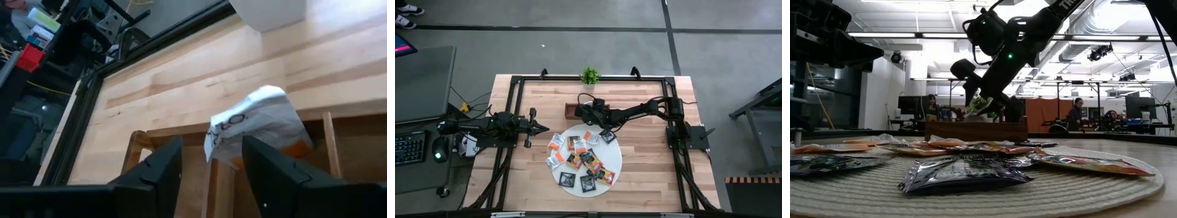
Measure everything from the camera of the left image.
Input: What's the straight-line gap from fingertip to the white sachet at (257, 131)?
Output: 0.024 meters
Input: What's the straight-line gap from fingertip to the tray at (140, 145)?
Output: 0.105 meters
